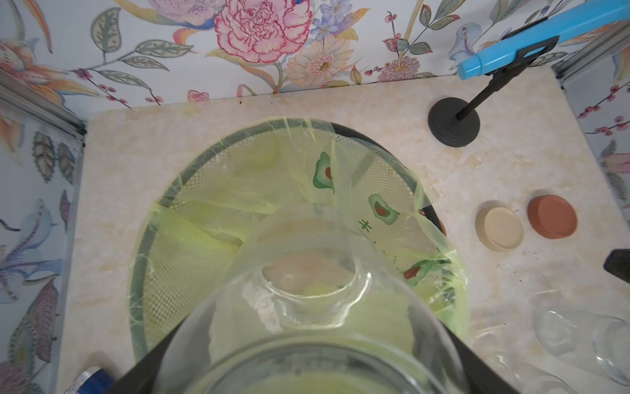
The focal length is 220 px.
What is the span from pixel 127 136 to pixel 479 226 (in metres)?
0.74

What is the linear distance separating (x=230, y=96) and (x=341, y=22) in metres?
0.26

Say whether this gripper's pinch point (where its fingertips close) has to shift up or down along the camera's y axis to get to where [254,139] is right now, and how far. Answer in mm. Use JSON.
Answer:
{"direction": "up", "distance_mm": 92}

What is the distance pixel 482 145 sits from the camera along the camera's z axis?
1.611ft

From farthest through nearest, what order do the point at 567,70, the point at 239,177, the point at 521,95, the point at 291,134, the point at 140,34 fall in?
1. the point at 567,70
2. the point at 521,95
3. the point at 140,34
4. the point at 239,177
5. the point at 291,134

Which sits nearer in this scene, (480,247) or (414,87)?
(480,247)

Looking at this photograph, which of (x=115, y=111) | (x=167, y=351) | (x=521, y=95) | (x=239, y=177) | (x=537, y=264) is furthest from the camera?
(x=521, y=95)

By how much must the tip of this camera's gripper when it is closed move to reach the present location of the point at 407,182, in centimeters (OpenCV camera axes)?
(7.5, -5.8, 7.9)

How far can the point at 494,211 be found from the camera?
17.15 inches

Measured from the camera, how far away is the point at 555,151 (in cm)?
49.7

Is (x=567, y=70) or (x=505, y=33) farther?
(x=567, y=70)

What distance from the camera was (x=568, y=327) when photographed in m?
0.41

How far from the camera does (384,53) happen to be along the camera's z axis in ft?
1.46

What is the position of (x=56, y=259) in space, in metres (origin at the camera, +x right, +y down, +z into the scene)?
(-0.507, 0.125, 0.436)

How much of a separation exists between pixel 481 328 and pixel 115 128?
0.81 m

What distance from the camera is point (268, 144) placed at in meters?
0.19

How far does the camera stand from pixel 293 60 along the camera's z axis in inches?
16.69

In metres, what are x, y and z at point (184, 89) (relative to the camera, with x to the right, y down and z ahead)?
(-0.260, -0.195, 0.450)

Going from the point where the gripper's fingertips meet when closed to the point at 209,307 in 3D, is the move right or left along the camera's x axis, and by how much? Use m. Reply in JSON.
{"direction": "left", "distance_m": 0.027}

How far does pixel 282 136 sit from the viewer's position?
190 millimetres

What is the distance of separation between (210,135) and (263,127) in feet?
1.11

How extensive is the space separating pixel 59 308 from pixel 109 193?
22.6 cm

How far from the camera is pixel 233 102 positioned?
1.598ft

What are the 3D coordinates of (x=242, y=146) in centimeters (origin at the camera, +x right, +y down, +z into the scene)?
(-5.9, -3.6, 18.7)

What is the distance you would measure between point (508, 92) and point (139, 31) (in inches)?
29.94

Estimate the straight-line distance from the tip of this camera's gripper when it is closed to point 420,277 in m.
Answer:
0.12

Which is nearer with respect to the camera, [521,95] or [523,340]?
[523,340]
